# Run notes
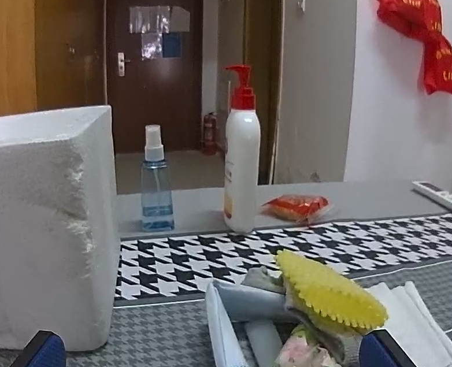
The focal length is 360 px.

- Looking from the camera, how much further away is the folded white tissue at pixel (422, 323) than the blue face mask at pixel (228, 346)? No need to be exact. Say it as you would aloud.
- Seven centimetres.
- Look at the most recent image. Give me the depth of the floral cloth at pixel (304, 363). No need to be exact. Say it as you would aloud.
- Eighteen centimetres.
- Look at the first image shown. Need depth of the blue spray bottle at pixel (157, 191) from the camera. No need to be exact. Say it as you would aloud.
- Forty-two centimetres.
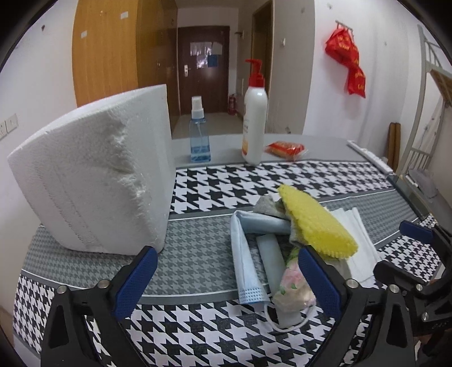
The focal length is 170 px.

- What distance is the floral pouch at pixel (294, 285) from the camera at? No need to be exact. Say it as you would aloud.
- Eleven centimetres.
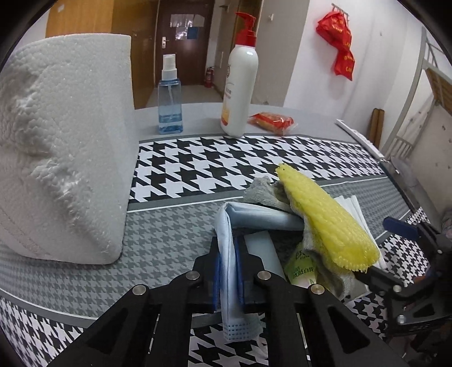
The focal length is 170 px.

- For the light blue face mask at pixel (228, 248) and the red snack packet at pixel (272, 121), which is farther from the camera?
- The red snack packet.
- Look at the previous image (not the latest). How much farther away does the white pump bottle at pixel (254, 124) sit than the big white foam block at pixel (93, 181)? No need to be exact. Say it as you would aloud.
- Seventeen centimetres.
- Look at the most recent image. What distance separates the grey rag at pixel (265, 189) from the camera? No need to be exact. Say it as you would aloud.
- Fourteen centimetres.
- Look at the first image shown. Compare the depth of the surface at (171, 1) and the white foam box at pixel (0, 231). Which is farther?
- The surface at (171, 1).
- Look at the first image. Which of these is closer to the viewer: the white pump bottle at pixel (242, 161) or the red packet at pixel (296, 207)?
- The white pump bottle.
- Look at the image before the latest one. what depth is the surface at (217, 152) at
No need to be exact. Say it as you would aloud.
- Thirty-seven centimetres.
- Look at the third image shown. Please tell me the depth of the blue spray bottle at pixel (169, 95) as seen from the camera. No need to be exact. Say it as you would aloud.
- Twenty-one centimetres.
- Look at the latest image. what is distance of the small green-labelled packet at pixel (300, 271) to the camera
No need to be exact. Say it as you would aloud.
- Ten centimetres.
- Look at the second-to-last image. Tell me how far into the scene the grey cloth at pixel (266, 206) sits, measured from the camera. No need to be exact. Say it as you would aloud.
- Twenty centimetres.
